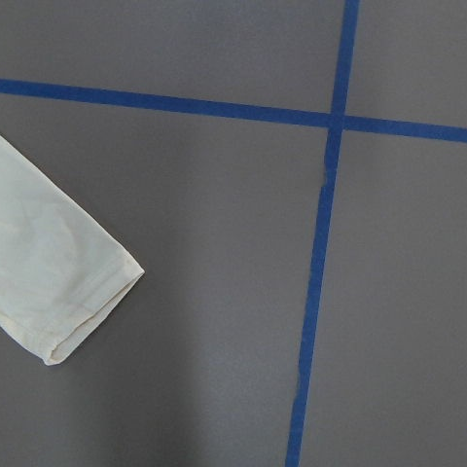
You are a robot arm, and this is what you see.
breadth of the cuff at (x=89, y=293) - 26 mm
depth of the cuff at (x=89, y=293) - 323 mm
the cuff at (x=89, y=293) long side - 99 mm
